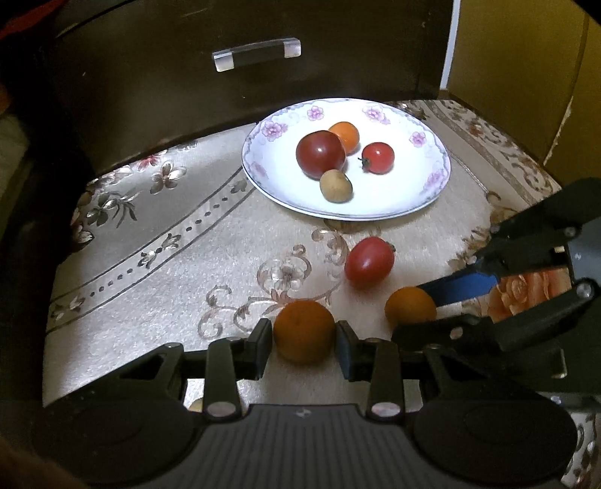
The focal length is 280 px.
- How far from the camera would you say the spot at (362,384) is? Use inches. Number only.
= 5.8
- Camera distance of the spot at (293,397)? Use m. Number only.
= 0.144
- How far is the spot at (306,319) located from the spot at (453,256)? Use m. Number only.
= 0.127
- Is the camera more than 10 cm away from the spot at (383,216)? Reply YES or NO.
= YES.
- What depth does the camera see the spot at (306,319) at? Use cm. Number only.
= 14.4
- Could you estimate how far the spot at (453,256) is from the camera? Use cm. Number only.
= 19.0
